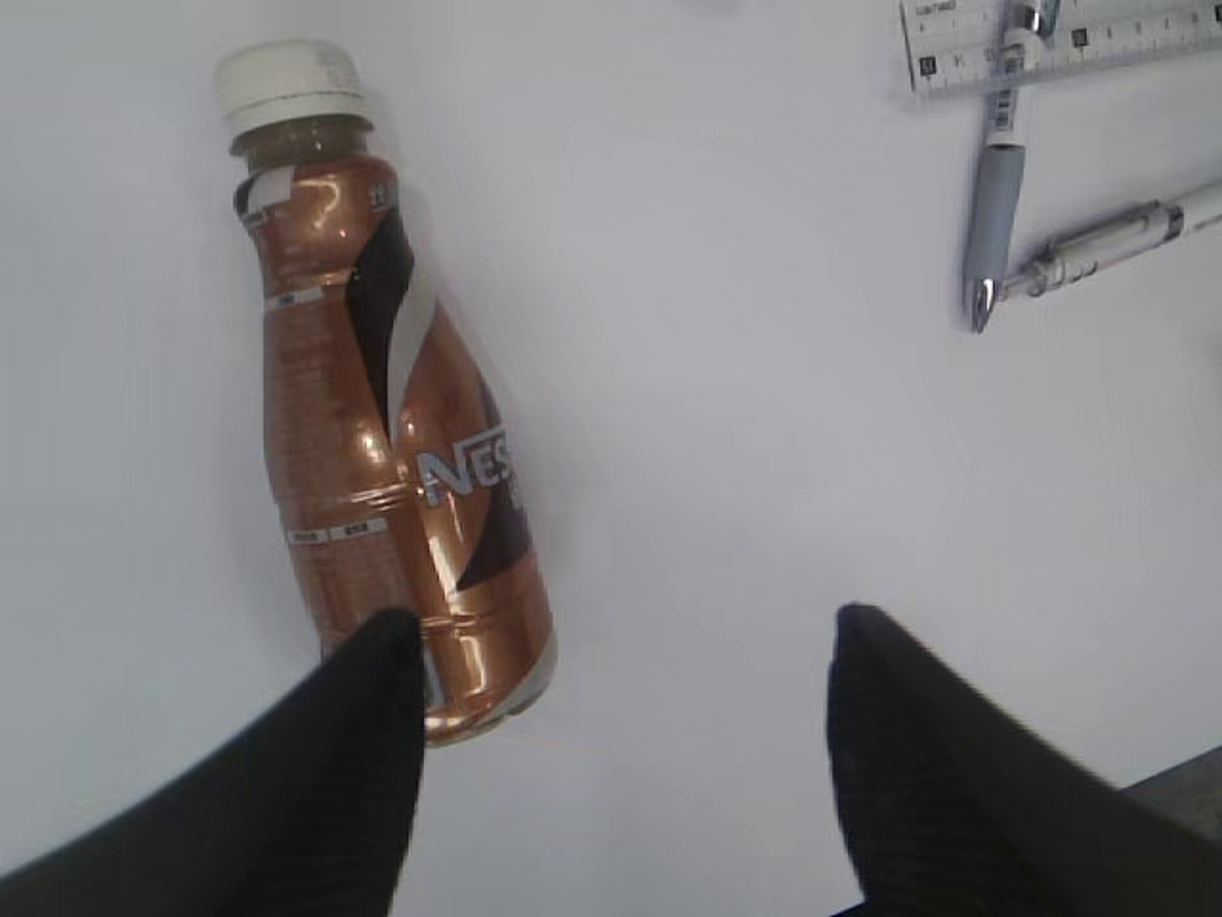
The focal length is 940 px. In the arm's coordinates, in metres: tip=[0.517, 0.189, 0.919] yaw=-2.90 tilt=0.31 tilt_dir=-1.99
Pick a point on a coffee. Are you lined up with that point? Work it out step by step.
Coffee: pixel (392, 449)
Spot straight below the gripper: (530, 493)
Offset right in the picture: about -0.032 m
Offset up in the picture: about 0.016 m
Picture right, in the arm's axes = (cos(yaw), sin(yaw)) = (cos(-2.90), sin(-2.90)) = (-0.971, -0.239)
Picture up, in the arm's axes = (-sin(yaw), cos(yaw)) = (0.239, -0.971)
Move = offset right * picture right + offset up * picture up = -0.032 * (-0.971, -0.239) + 0.016 * (0.239, -0.971) = (0.035, -0.008) m
Target = tip + move = (0.517, 0.189) + (0.035, -0.008) = (0.552, 0.181) m
Length of the move = sqrt(0.035^2 + (-0.008)^2) = 0.036 m
Lined up (within 0.02 m)? 0.036 >= 0.02, so no
